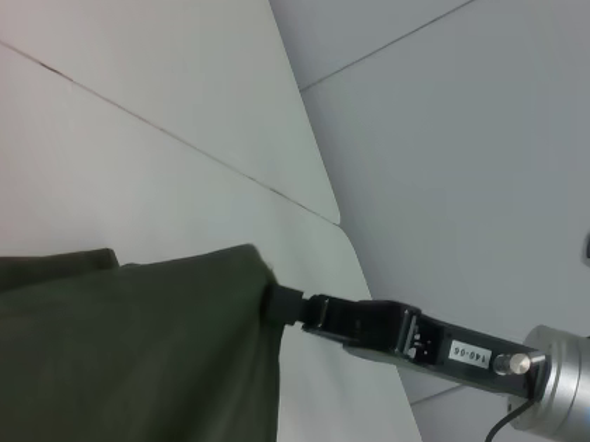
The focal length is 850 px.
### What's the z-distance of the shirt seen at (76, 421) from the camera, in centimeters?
Around 34.1 cm.

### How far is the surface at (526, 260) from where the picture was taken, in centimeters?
Around 84.0 cm.

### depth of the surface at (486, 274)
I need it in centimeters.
Around 85.4 cm.

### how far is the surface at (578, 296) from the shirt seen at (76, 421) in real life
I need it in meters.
Around 0.594 m.

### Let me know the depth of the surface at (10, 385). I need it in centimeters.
Around 31.9 cm.

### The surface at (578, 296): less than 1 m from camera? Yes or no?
Yes.

